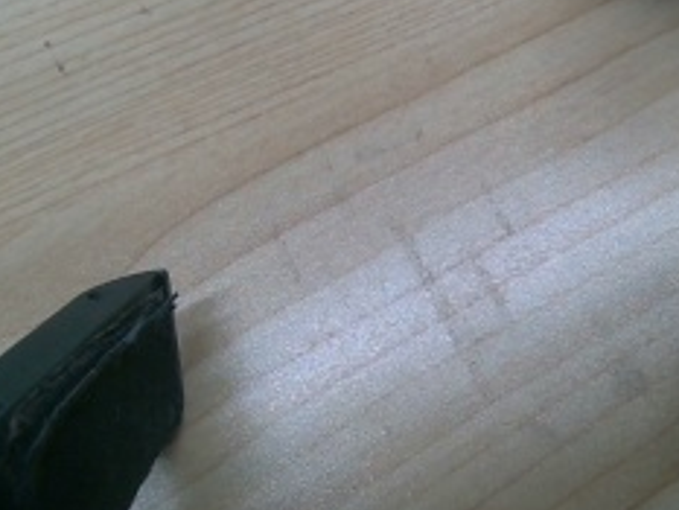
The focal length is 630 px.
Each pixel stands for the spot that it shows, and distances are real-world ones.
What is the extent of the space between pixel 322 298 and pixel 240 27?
0.056m

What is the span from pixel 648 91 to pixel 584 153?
1.8 cm

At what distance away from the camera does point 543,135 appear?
11.2 centimetres

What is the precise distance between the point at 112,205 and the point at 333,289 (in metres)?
0.043

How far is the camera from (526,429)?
0.322 ft

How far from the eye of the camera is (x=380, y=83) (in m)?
0.118

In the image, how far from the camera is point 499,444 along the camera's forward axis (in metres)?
0.098

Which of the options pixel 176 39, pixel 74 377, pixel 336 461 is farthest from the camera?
pixel 176 39

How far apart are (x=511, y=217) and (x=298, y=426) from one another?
0.165 ft

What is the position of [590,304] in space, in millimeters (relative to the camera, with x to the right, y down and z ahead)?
(42, 8, 103)

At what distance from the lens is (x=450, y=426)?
0.099m

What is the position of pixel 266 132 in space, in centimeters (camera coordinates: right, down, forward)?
(-1.3, -2.2, 11.7)

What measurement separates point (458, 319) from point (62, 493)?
63 mm

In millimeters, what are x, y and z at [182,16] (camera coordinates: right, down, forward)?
(-30, -46, 126)

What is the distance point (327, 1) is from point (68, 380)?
3.49 inches

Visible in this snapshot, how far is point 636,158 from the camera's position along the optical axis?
109 millimetres

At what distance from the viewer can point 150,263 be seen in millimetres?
112

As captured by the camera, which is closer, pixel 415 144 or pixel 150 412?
pixel 150 412

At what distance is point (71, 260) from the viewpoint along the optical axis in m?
0.114

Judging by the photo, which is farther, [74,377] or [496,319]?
[496,319]

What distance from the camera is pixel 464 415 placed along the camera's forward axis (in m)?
0.100

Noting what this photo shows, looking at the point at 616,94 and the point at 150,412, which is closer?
the point at 150,412

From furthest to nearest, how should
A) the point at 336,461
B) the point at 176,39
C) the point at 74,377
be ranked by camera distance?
the point at 176,39 → the point at 336,461 → the point at 74,377
